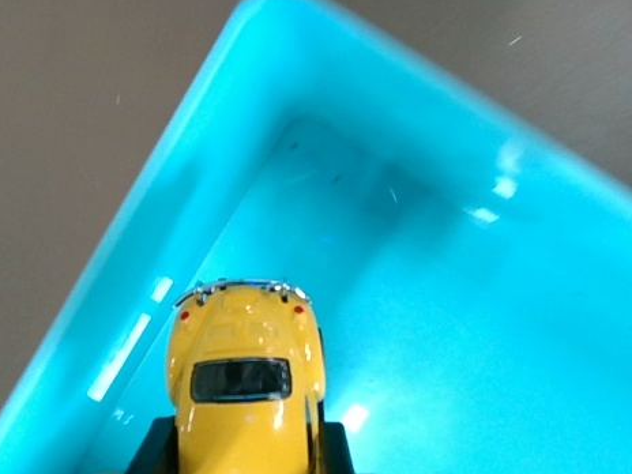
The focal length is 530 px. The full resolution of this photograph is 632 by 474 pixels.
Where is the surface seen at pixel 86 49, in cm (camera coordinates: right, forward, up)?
(-10.7, 24.3, 8.8)

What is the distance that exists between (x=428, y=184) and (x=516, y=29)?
0.077 metres

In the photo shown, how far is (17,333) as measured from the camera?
0.249 m

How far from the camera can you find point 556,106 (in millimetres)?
235

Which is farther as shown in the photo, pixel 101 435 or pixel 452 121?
pixel 101 435

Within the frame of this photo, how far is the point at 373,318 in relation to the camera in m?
0.241

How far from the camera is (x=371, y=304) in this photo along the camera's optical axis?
241mm

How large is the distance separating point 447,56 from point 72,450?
0.248 m

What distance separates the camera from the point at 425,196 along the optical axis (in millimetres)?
237

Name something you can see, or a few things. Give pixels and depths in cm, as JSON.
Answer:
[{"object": "car", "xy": [243, 435], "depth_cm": 13.1}]

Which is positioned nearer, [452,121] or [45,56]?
[452,121]

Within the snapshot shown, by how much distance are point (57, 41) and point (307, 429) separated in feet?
0.702

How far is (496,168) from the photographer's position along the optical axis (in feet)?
0.587

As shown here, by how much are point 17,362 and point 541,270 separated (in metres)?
0.251

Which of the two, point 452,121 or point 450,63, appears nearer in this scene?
point 452,121

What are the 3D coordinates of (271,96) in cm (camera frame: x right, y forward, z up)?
(-1.7, 20.0, 5.3)

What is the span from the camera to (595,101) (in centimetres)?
23.5

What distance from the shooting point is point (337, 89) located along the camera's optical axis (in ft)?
0.652
